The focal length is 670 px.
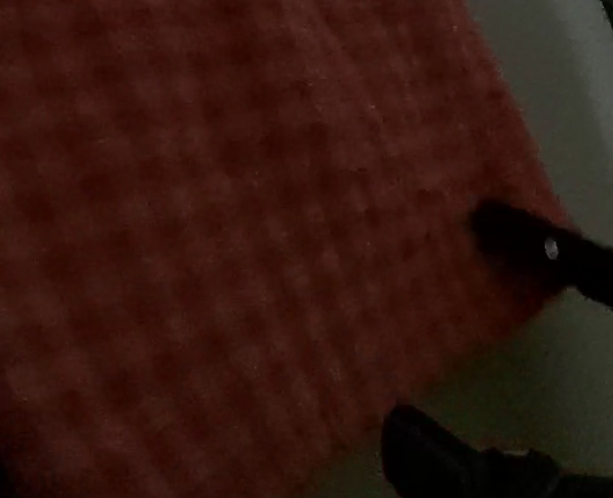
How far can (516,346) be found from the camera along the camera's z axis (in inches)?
11.30

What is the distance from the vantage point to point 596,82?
0.43m

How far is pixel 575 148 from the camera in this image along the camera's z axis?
14.92 inches

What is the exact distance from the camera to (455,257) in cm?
24.4
